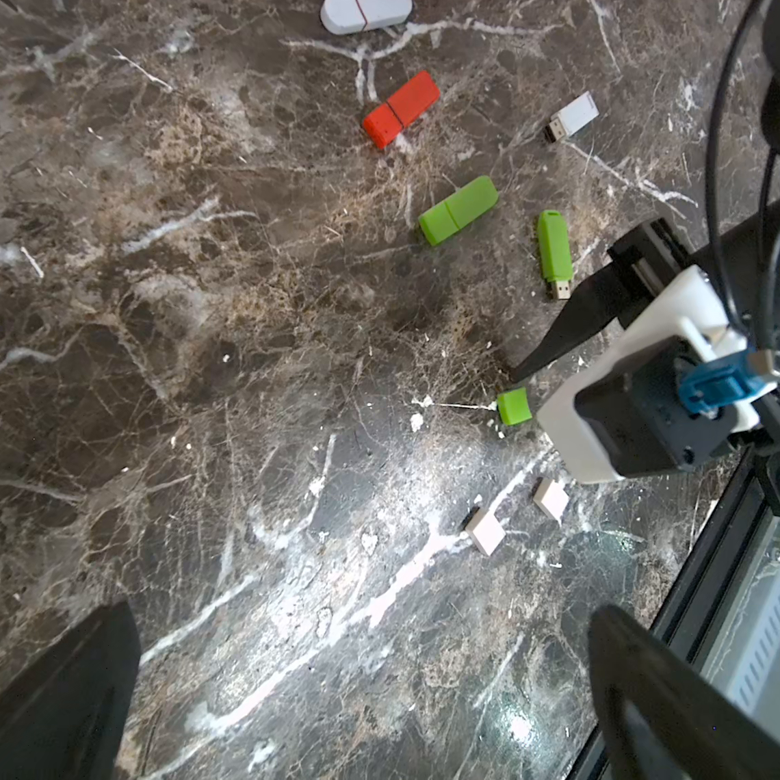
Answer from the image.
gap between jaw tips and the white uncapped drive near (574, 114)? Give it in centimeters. 35.2 centimetres
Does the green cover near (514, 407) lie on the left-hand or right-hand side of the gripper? right
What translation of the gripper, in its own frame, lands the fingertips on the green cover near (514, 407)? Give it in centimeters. right 9.3 centimetres, then down 5.4 centimetres, then forward 17.1 centimetres
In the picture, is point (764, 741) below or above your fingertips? below
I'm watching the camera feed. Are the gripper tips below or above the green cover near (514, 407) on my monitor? below
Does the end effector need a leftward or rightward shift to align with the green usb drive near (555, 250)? right
